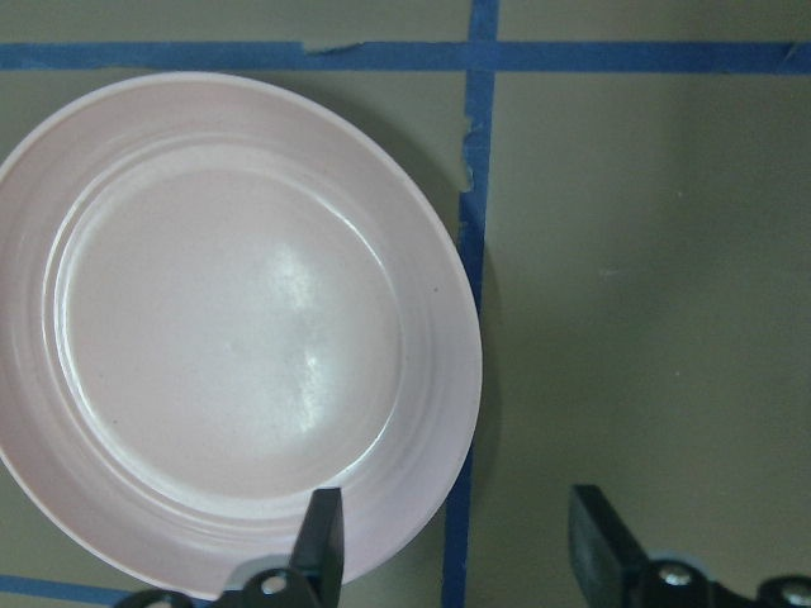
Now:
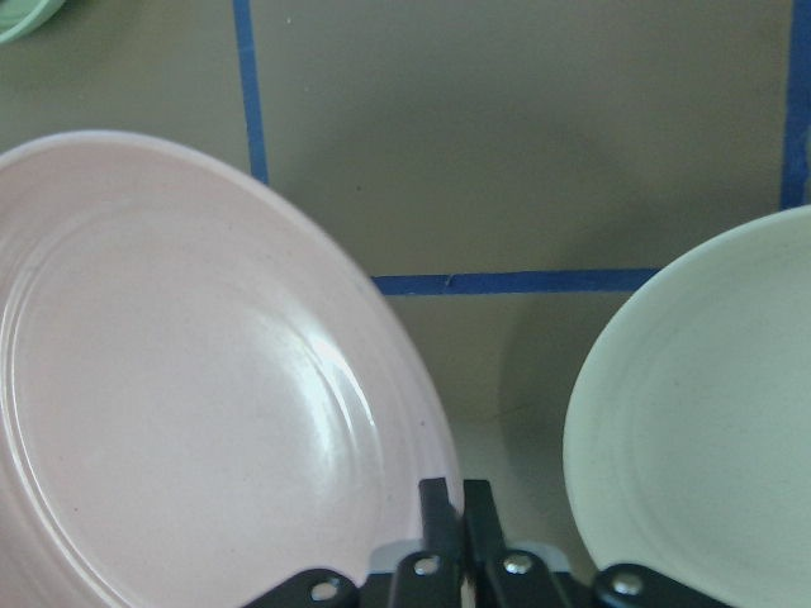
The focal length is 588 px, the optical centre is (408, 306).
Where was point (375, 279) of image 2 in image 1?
[674, 43]
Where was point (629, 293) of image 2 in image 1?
out of view
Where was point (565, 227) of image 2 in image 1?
out of view
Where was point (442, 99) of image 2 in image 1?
out of view
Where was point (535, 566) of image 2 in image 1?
on the gripper
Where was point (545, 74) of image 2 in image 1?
out of view
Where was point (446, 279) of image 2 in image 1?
[792, 48]
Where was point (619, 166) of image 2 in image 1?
out of view
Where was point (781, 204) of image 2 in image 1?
out of view
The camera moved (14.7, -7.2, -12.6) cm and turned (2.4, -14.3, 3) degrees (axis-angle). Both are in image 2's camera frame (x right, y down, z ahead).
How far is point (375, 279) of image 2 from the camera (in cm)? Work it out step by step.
Same point in image 1: (674, 43)
Lens distortion: small
With the camera's turn undone = (674, 43) rotated by (-2.4, 14.3, -3) degrees = (853, 13)
Parallax in x = 853 − 375 = 478 px
Pixels from centre = 853 − 408 = 445 px
Depth = (focal length × move right − pixels from centre × move ahead) / parallax = (588 × 14.7 − 445 × (-12.6)) / 478 = (8643.6 − (-5607)) / 478 = 14250.6 / 478 = 29.8 cm
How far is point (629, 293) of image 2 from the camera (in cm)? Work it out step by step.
Same point in image 1: out of view, so can't triangulate
Depth by eye ≈ 25.6 cm
